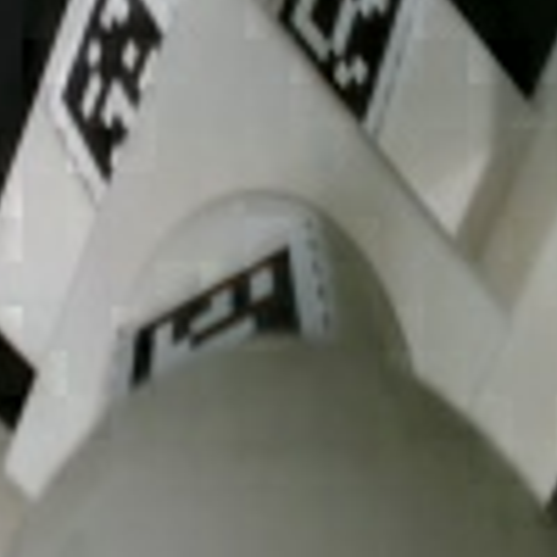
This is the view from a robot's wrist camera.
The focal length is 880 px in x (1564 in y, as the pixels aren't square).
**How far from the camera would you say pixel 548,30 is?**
7.5 in

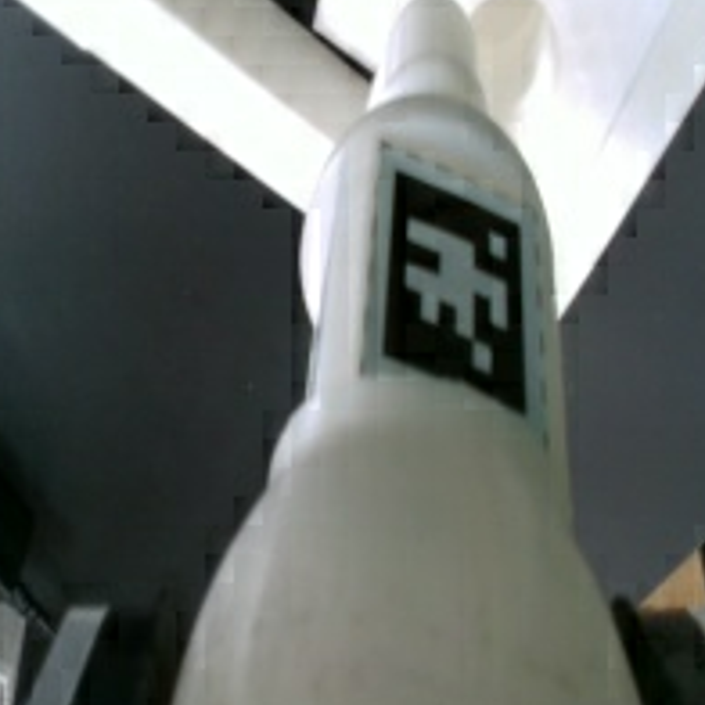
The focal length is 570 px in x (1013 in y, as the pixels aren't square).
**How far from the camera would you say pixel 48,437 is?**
12.5 in

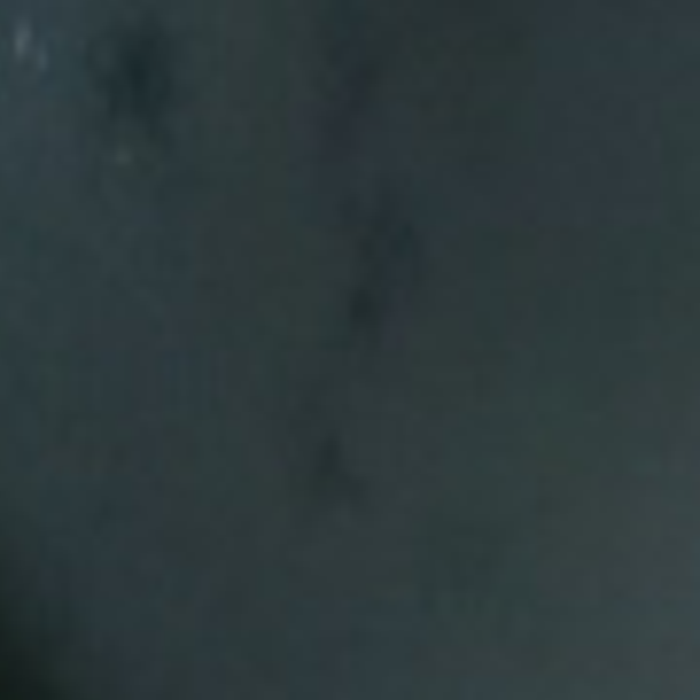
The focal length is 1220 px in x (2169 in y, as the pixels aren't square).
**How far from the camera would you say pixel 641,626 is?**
7.2 in

